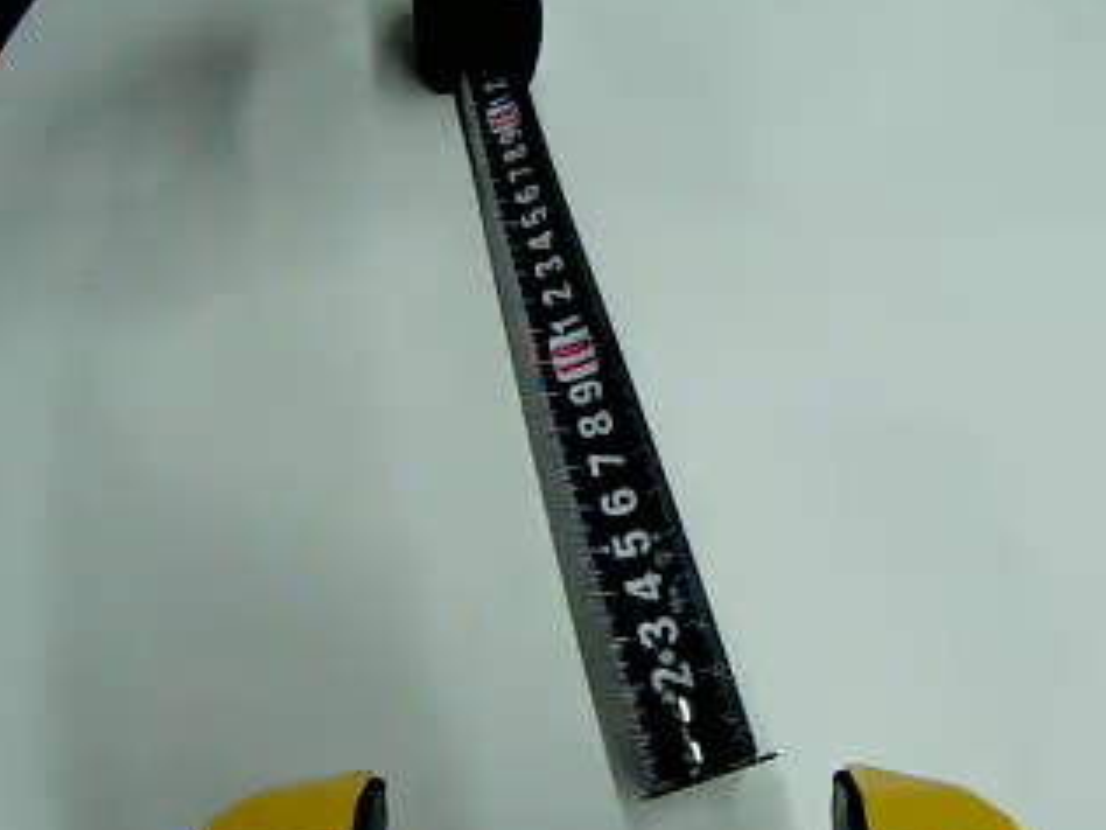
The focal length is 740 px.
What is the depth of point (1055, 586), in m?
0.17
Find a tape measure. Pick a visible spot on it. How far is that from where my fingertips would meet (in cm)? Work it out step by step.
Where the fingertips would meet: pixel (642, 767), depth: about 12.5 cm
Tape measure: pixel (656, 660), depth: about 14.1 cm
Forward = object depth - fingertip depth = 14.1 - 12.5 = 1.6 cm
Right of the fingertips: about 0.3 cm
Down from the fingertips: about -1.6 cm
Straight-line distance = sqrt(forward^2 + right^2 + down^2) = sqrt(1.6^2 + 0.3^2 + (-1.6)^2) = 2.3 cm
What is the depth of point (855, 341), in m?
0.20
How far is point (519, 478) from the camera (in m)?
0.17
